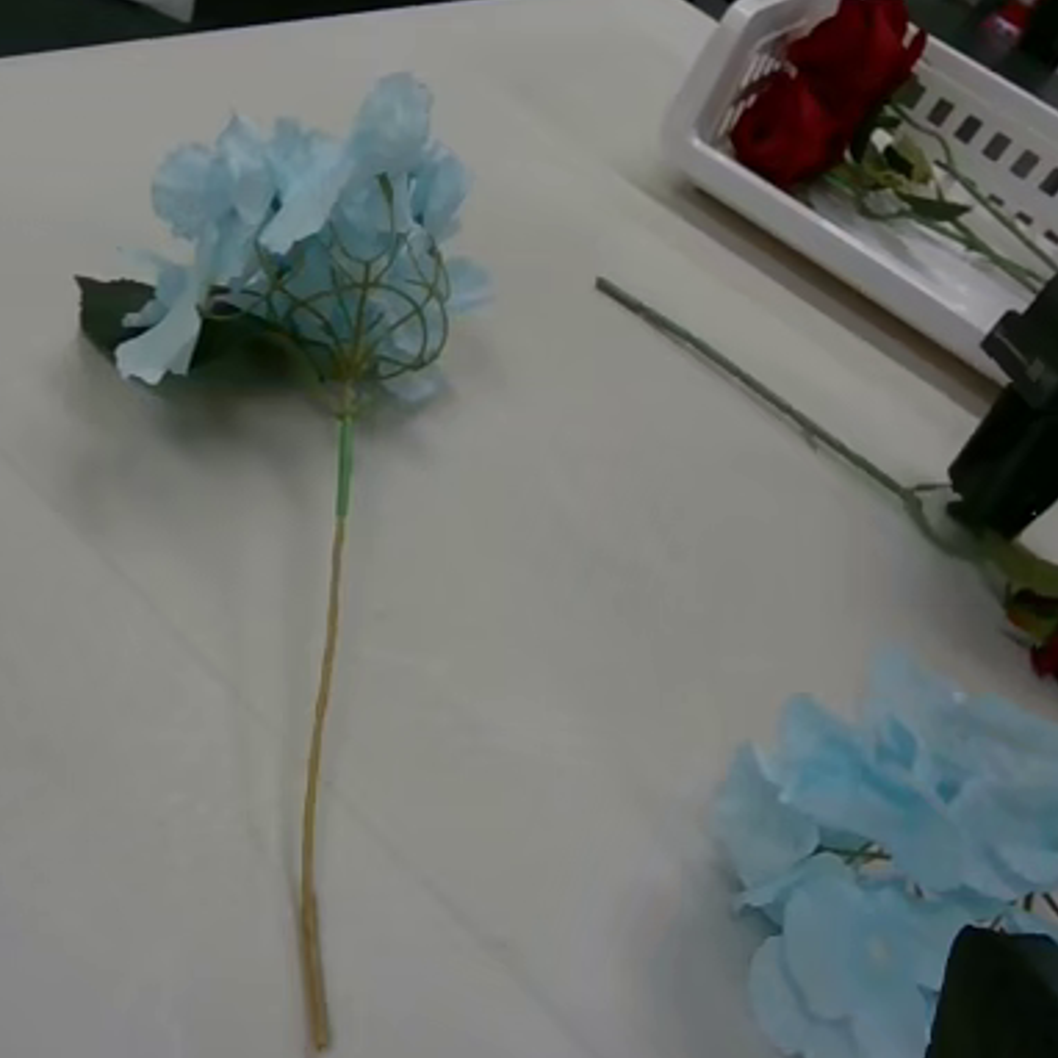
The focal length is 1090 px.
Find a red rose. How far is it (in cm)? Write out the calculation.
Location: (785, 128)
Edge pixels: (749, 100), (827, 170)
Apparent span = √((827 − 749)² + (170 − 100)²) = 105 px
Actual span ≈ 7.5 cm
Distance from the camera = focal length × actual span ÷ apparent span = 1090 × 7.5 ÷ 105 = 77.9 cm
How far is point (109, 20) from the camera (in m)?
2.149
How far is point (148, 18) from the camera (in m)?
2.210
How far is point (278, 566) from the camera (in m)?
0.374
